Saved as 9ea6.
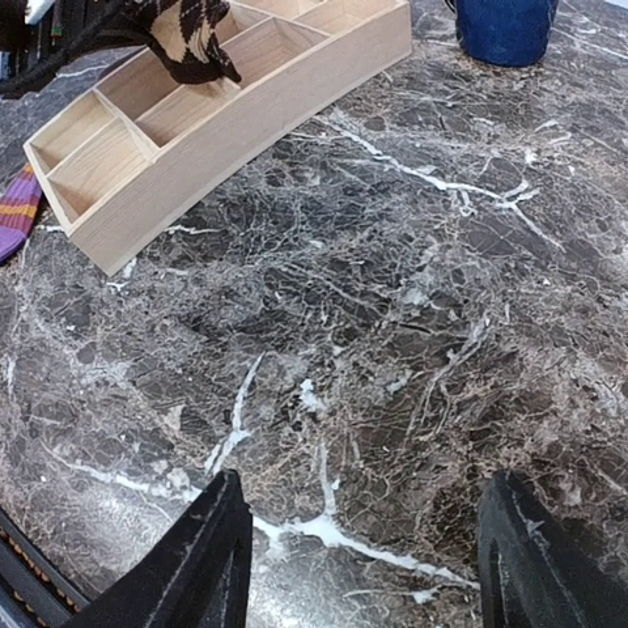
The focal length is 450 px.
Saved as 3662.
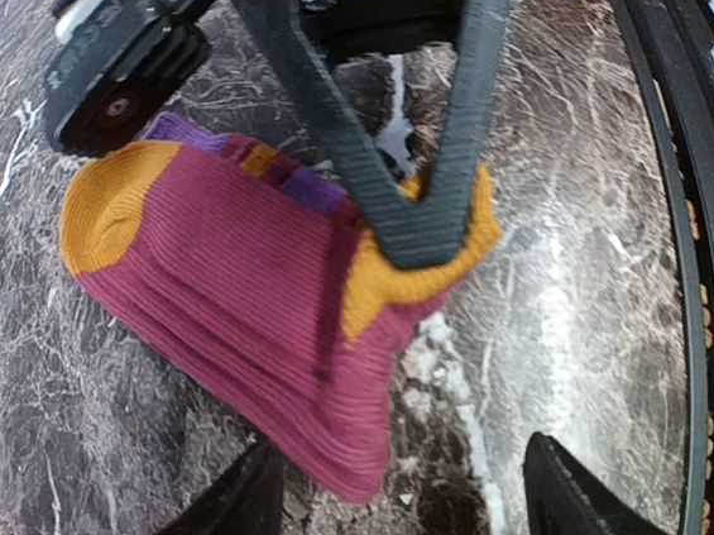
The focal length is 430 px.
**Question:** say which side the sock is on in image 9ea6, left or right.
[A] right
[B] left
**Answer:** B

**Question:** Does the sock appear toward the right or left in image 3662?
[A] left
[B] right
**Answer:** A

